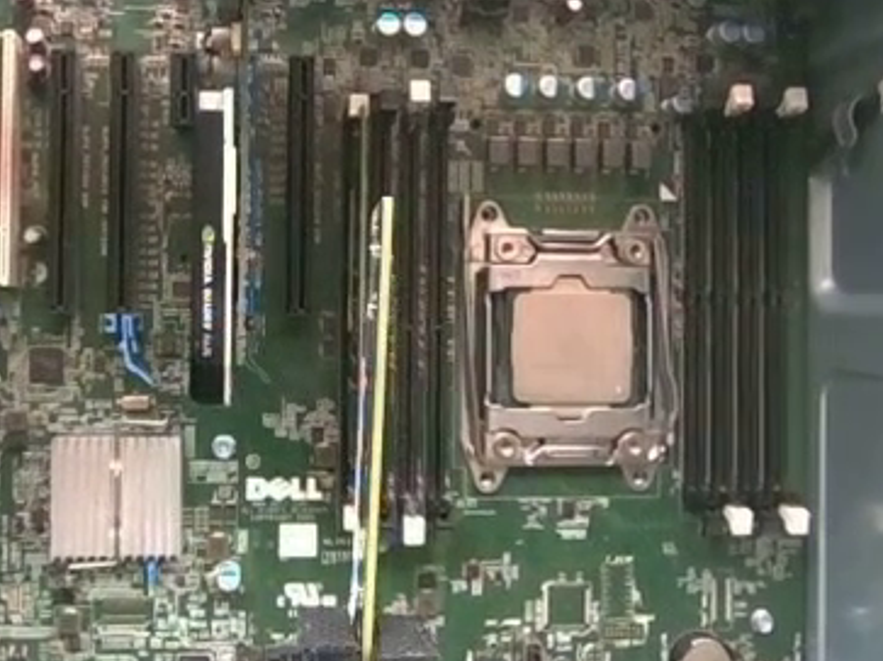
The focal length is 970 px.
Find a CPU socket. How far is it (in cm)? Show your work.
Pixel: (577, 343)
Opposite edges: (569, 232), (569, 467)
Span in the image = 467 - 232 = 235 px
Physical span ≈ 8.3 cm
Depth = focal length × physical span / span in the image = 970 × 8.3 / 235 = 34.3 cm
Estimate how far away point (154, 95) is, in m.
0.338
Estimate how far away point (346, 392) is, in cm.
33.9
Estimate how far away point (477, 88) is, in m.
0.345
